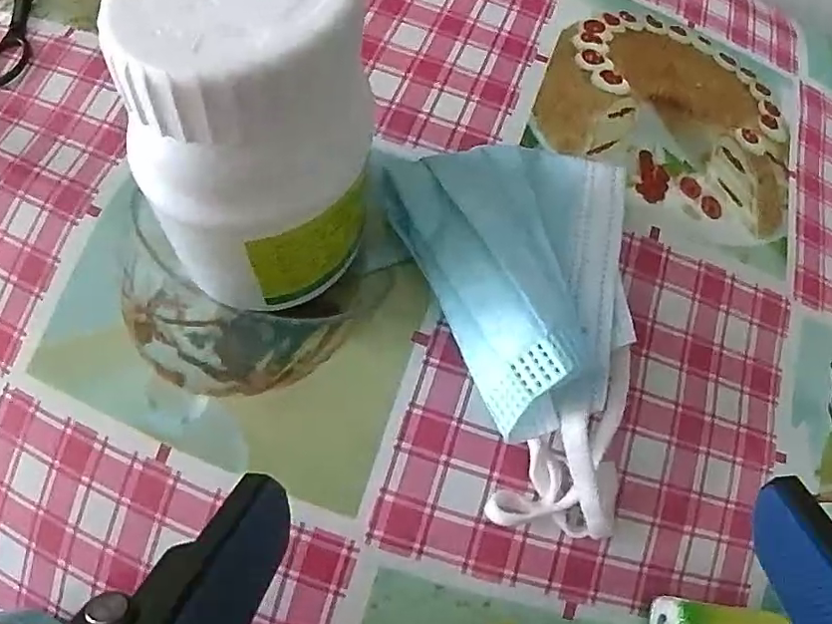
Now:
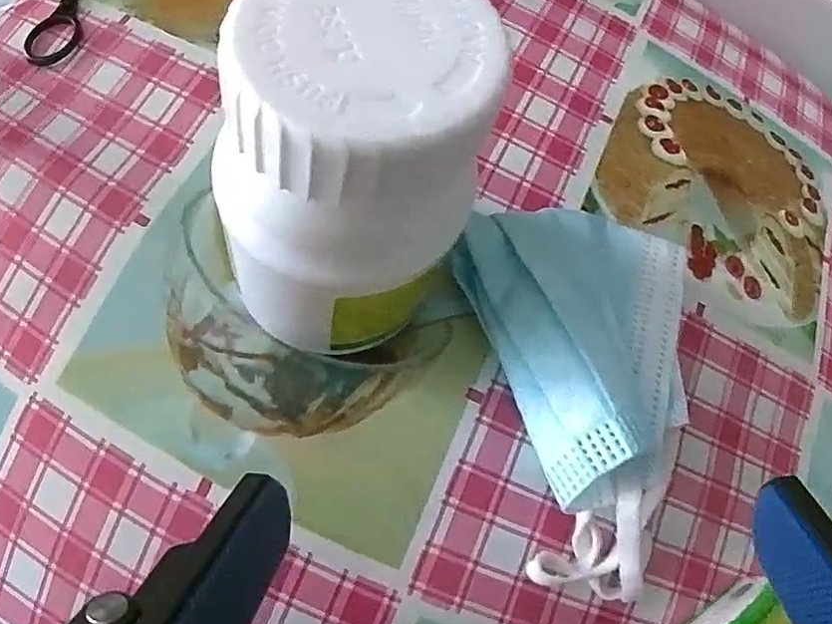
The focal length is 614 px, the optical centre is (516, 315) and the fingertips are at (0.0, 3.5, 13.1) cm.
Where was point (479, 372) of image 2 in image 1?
[424, 315]
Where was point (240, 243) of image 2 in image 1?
[156, 205]
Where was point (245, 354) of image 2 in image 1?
[195, 322]
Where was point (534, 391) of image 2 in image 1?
[467, 321]
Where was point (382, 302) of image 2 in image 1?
[296, 243]
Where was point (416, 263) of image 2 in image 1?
[319, 198]
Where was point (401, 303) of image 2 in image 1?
[319, 245]
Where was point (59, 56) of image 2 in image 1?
[11, 75]
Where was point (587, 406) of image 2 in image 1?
[517, 328]
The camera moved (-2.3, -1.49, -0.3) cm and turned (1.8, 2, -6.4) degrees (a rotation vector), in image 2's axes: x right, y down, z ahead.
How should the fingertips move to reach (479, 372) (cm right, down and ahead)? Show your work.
Same point in image 1: (424, 315)
Lens distortion: small
Without the rotation = (424, 315) rotated by (-1.8, -2, 6.4) degrees = (401, 323)
Shift in x = 401 - 479 = -78 px
Pixels from centre = 401 - 516 = -115 px
Depth = (focal length * move right - pixels from centre * move ahead) / shift = (614 * (-2.3) - (-115) * (-0.3)) / (-78) = (-1412.2 - 34.5) / (-78) = -1446.7 / (-78) = 18.5 cm
Right of the camera = (x - centre x) * depth / focal length = (479 - 516) * 18.5 / 614 = -1.1 cm
Down from the camera = (y - centre y) * depth / focal length = (372 - 315) * 18.5 / 614 = 1.7 cm
From the fingertips = (right, down, depth) - fingertips = (-1.1, 1.7, 18.5) - (0.0, 3.5, 13.1) = (-1.1, -1.8, 5.4) cm
If I closed now, would that point be between the fingertips? no
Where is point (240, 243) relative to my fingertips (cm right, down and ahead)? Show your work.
Same point in image 1: (156, 205)
Lens distortion: too large to triangulate
Estimated depth: about 11.5 cm
Right of the camera: about -5.6 cm
Down from the camera: about -1.5 cm
From the fingertips = (right, down, depth) - fingertips = (-5.6, -1.5, 11.5) - (0.0, 3.5, 13.1) = (-5.6, -5.0, -1.6) cm
If I closed now, would that point be between the fingertips? no
